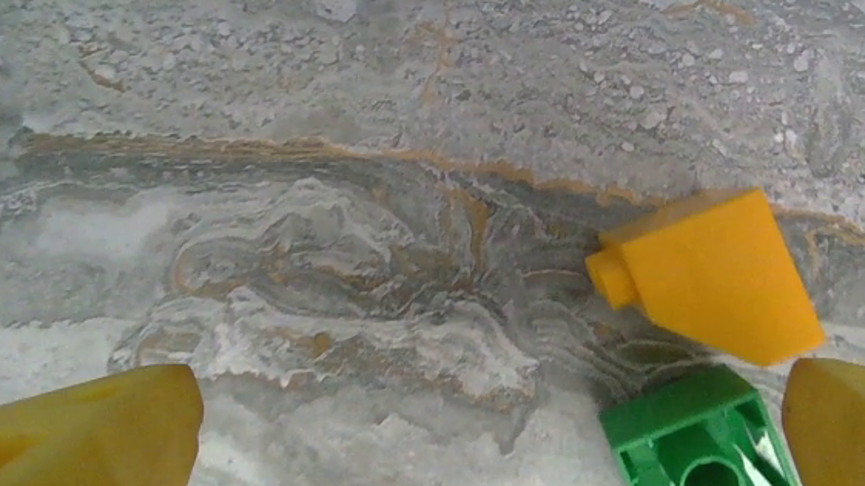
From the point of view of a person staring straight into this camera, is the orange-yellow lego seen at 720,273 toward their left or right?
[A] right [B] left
[B] left
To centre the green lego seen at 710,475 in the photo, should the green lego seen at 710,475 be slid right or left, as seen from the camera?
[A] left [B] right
[A] left
